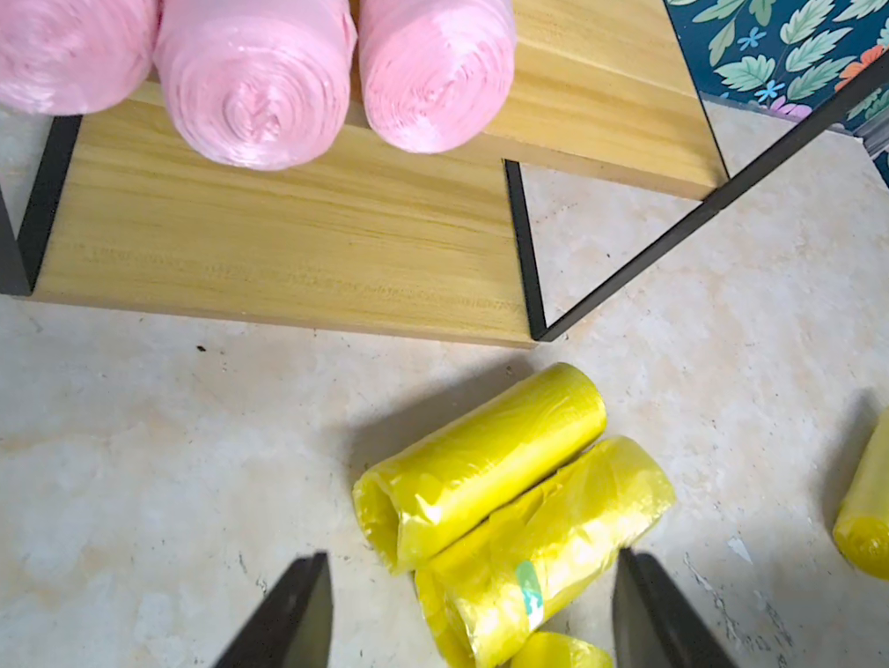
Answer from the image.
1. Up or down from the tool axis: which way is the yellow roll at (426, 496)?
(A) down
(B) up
A
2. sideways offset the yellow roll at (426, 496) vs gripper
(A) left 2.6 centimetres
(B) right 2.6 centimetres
A
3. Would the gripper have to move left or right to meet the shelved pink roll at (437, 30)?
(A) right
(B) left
B
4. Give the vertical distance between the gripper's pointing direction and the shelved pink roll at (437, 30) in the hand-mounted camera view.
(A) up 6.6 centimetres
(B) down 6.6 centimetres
A
